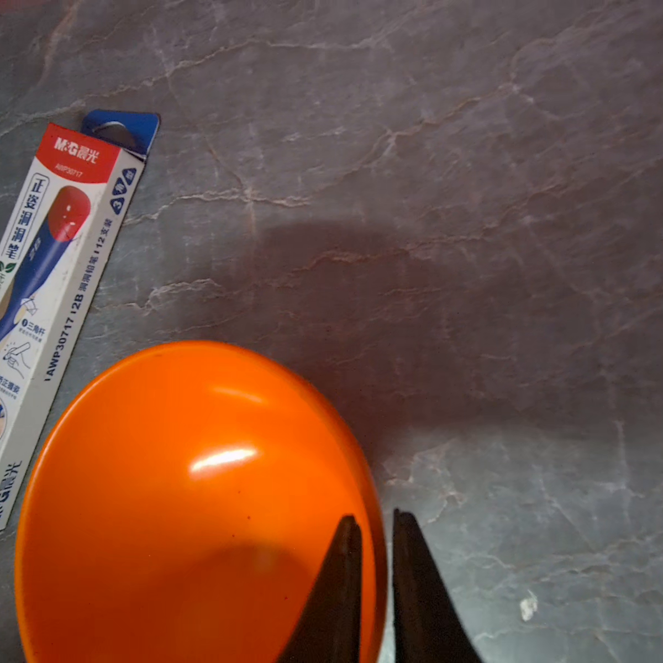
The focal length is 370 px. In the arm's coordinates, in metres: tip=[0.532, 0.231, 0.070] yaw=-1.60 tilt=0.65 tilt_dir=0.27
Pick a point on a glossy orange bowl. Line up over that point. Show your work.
Glossy orange bowl: pixel (192, 505)
Where the gripper would land: (373, 537)
Offset right in the image ≈ -0.076 m
Offset up in the image ≈ -0.006 m, ignoring height (the point only appears above the landing spot because of the viewpoint)
Image right, in the arm's axes = (cos(yaw), sin(yaw)) = (cos(-1.60), sin(-1.60)) = (-0.029, -1.000)
Image up, in the arm's axes = (-sin(yaw), cos(yaw)) = (1.000, -0.029)
Move = offset right × image right + offset up × image up = -0.076 × (-0.029, -1.000) + (-0.006) × (1.000, -0.029) = (-0.004, 0.076) m
Target = tip + move = (0.532, 0.231) + (-0.004, 0.076) = (0.528, 0.307) m
Length of the move = √((-0.004)² + 0.076²) = 0.076 m
Lined up before moving (within 0.02 m)? 0.076 ≥ 0.02, so no
